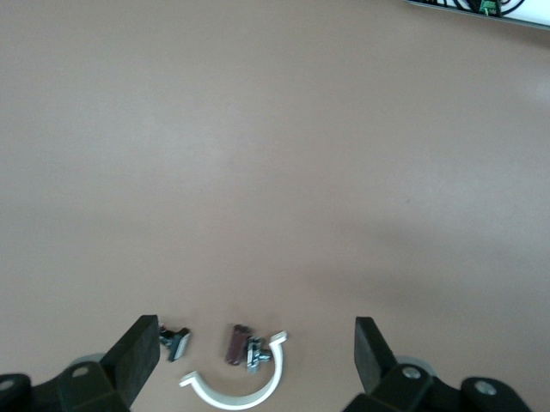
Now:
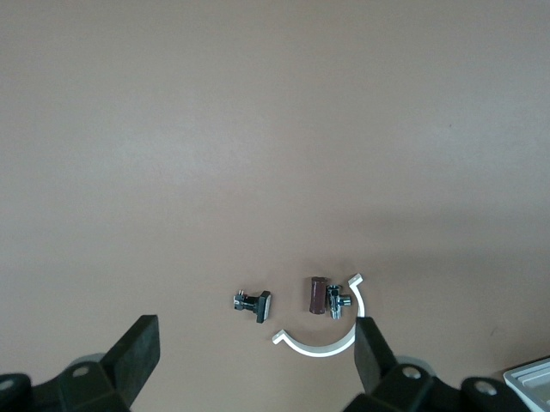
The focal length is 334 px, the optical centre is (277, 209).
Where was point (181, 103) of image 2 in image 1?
[138, 116]
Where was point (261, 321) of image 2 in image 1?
[172, 359]
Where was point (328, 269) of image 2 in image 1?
[254, 320]
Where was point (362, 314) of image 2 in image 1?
[278, 375]
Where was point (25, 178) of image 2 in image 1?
out of view
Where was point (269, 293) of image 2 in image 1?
[188, 332]
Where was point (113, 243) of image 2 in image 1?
[36, 244]
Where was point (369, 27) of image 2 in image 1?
[348, 82]
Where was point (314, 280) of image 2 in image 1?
[236, 328]
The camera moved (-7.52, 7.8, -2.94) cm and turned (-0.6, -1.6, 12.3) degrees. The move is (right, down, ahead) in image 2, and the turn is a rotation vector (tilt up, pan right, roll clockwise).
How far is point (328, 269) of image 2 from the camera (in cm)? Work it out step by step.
Same point in image 1: (254, 320)
Lens distortion: small
Without the rotation = (254, 320) rotated by (0.6, 1.6, -12.3) degrees = (287, 317)
Disparity in y = 317 - 269 = 48 px
Pixels from centre = 317 - 209 = 108 px
Depth = (focal length * move down - pixels from centre * move ahead) / disparity = (334 * 7.8 - 108 * (-2.94)) / 48 = (2605.2 - (-317.52)) / 48 = 2922.72 / 48 = 60.9 cm
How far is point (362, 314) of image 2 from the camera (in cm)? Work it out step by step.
Same point in image 1: (278, 375)
Lens distortion: small
Without the rotation = (278, 375) rotated by (0.6, 1.6, -12.3) degrees = (322, 366)
Disparity in y = 366 - 314 = 52 px
Pixels from centre = 366 - 209 = 157 px
Depth = (focal length * move down - pixels from centre * move ahead) / disparity = (334 * 7.8 - 157 * (-2.94)) / 52 = (2605.2 - (-461.58)) / 52 = 3066.78 / 52 = 59.0 cm
